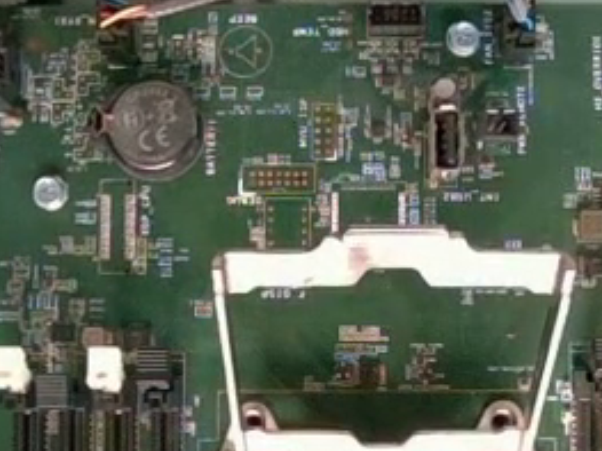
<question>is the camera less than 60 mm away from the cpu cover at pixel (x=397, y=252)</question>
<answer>no</answer>
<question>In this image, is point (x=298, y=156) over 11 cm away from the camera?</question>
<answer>yes</answer>
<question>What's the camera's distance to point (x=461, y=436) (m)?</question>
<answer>0.184 m</answer>
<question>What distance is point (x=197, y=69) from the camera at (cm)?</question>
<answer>21.4 cm</answer>
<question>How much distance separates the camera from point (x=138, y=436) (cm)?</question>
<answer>19.9 cm</answer>
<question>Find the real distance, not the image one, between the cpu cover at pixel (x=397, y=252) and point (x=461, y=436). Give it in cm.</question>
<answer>5.5 cm</answer>
